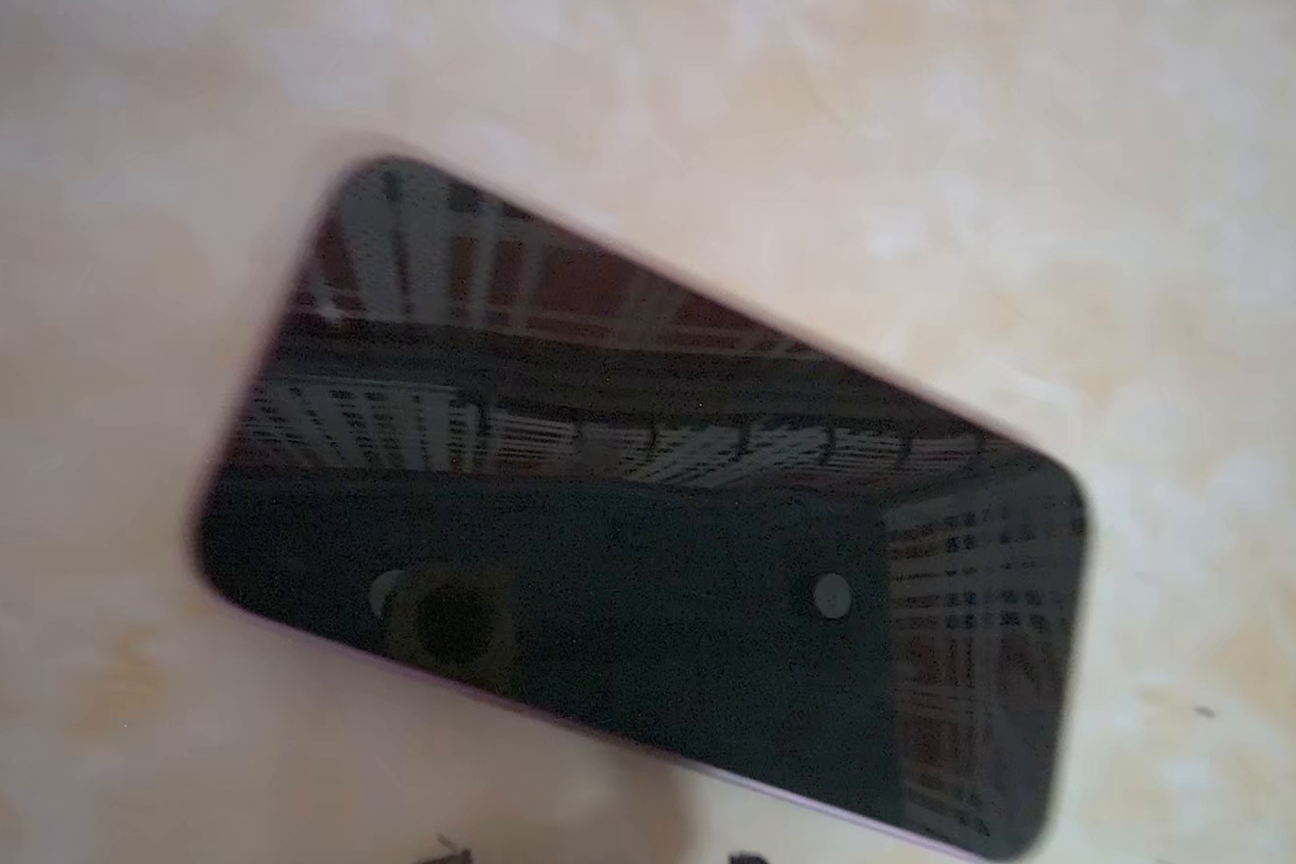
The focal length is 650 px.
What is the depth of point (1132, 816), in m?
0.127
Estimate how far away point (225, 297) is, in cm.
10.3
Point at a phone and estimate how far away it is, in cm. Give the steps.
Location: (553, 487)
Edges: (262, 361), (1070, 644)
Size in pixels = √((1070 − 262)² + (644 − 361)²) = 856 px
Real size ≈ 14.4 cm
Distance = focal length × real size ÷ size in pixels = 650 × 14.4 ÷ 856 = 10.9 cm
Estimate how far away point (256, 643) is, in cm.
9.5
